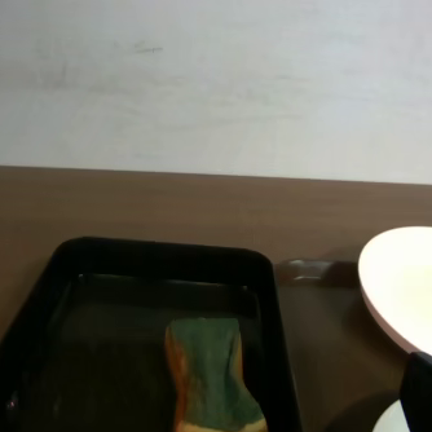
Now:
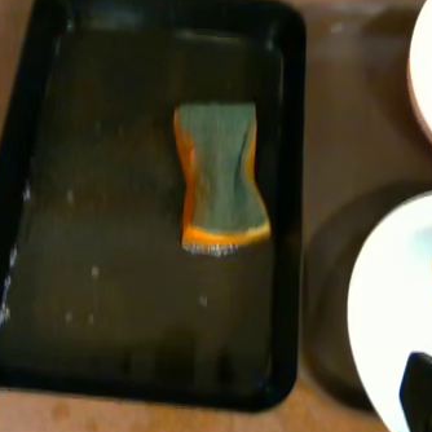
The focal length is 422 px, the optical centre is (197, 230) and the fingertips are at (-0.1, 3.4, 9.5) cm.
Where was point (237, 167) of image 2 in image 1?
[226, 367]
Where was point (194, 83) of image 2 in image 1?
[183, 312]
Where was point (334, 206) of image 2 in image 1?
[329, 418]
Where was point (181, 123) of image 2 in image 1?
[172, 334]
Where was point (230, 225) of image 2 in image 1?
[225, 421]
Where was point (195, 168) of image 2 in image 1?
[186, 371]
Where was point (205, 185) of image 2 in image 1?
[195, 383]
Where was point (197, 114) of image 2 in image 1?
[186, 325]
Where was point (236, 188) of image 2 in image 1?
[227, 385]
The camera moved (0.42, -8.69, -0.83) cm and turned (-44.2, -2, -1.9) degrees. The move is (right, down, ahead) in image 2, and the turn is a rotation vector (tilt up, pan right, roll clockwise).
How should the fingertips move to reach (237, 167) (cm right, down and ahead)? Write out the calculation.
Match in image 1: (226, 367)
Lens distortion: small
Without the rotation = (226, 367) rotated by (44.2, 2, 1.9) degrees = (245, 23)
Parallax in y = 23 - 167 = -144 px
Pixels from centre = 23 - 230 = -207 px
Depth = (focal length × move down - pixels from centre × move ahead) / parallax = (422 × (-8.69) - (-207) × (-0.83)) / (-144) = (-3667.18 - 171.81) / (-144) = -3838.99 / (-144) = 26.7 cm
Right of the camera = (x - centre x) × depth / focal length = (237 - 197) × 26.7 / 422 = 2.5 cm
Down from the camera = (y - centre y) × depth / focal length = (167 - 230) × 26.7 / 422 = -4.0 cm
Offset = (right, down, depth) - fingertips = (2.5, -4.0, 26.7) - (-0.1, 3.4, 9.5) = (2.6, -7.4, 17.2) cm
Is that point where the fingertips would close? no
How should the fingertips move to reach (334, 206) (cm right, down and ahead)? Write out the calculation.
Match in image 1: (329, 418)
Lens distortion: small
Without the rotation = (329, 418) rotated by (44.2, 2, 1.9) degrees = (341, 80)
Parallax in y = 80 - 206 = -126 px
Pixels from centre = 80 - 230 = -150 px
Depth = (focal length × move down - pixels from centre × move ahead) / parallax = (422 × (-8.69) - (-150) × (-0.83)) / (-126) = (-3667.18 - 124.5) / (-126) = -3791.68 / (-126) = 30.1 cm
Right of the camera = (x - centre x) × depth / focal length = (334 - 197) × 30.1 / 422 = 9.8 cm
Down from the camera = (y - centre y) × depth / focal length = (206 - 230) × 30.1 / 422 = -1.7 cm
Offset = (right, down, depth) - fingertips = (9.8, -1.7, 30.1) - (-0.1, 3.4, 9.5) = (9.9, -5.1, 20.6) cm
Is that point where the fingertips would close? no
